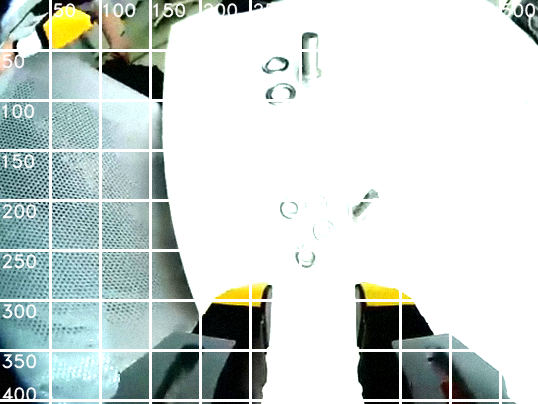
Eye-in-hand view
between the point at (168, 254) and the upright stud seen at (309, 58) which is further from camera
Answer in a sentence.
That's the point at (168, 254).

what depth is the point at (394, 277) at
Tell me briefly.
0.168 m, roughly.

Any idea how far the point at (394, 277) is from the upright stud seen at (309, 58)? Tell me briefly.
~0.232 m

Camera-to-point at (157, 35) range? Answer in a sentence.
It's roughly 1.648 m from the lens.

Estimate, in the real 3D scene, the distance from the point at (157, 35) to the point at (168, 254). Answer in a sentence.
They're about 2.466 m apart.

